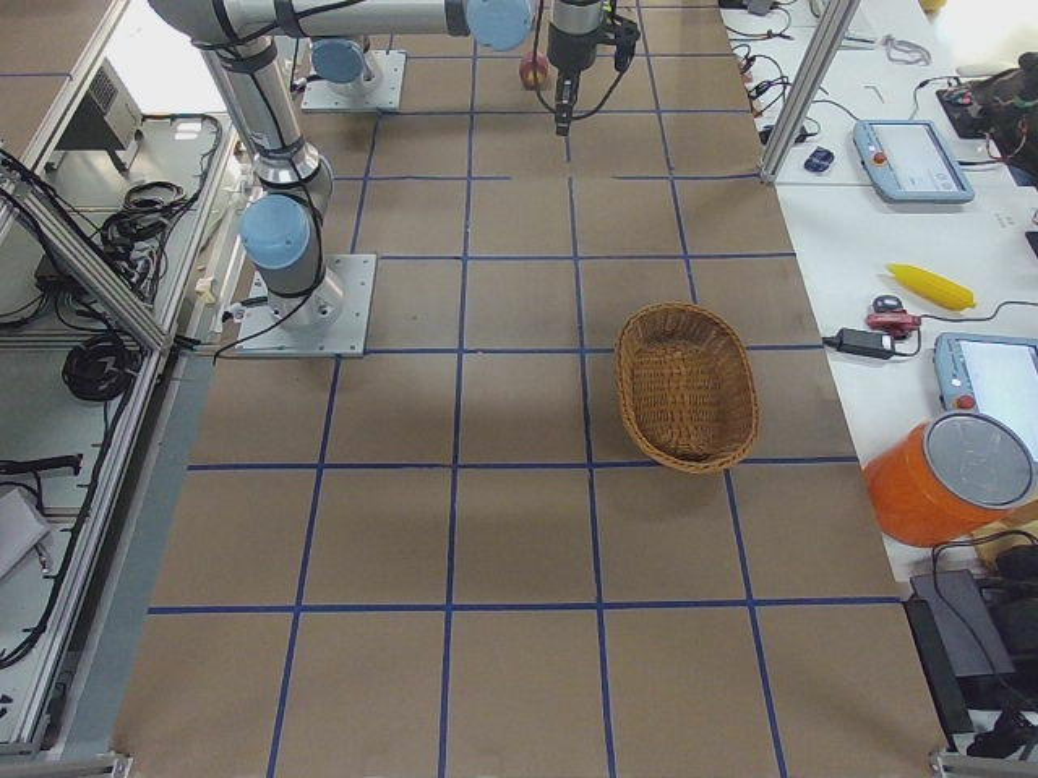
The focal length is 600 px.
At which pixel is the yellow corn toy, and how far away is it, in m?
(925, 286), 1.308 m
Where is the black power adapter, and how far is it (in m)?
(849, 337), 1.261 m
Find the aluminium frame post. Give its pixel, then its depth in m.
(831, 38), 1.100 m
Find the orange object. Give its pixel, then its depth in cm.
(951, 477), 91.1 cm
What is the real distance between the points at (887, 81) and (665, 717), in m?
1.815
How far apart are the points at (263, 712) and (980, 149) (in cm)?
203.3
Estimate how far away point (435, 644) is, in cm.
91.9
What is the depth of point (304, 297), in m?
1.129
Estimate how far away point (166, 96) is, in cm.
272.4
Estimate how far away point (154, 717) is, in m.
0.871
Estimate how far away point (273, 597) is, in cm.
95.3
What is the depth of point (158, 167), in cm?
241.2
